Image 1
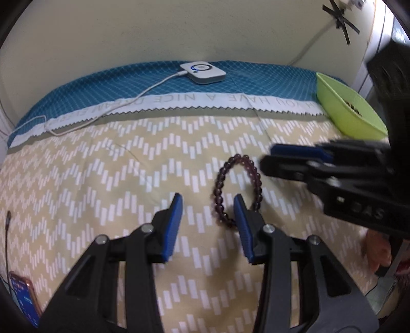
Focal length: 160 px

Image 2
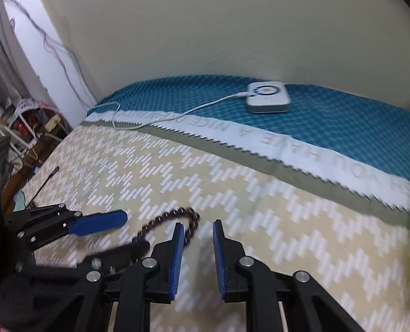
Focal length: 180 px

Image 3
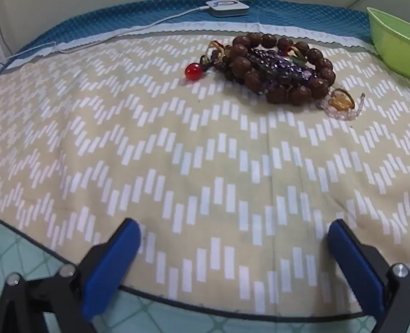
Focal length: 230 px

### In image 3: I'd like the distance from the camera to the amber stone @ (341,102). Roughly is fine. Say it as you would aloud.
Fifteen centimetres.

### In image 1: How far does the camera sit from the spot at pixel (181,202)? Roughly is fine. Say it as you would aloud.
Eleven centimetres.

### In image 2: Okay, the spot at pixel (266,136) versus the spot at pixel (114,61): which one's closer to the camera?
The spot at pixel (266,136).

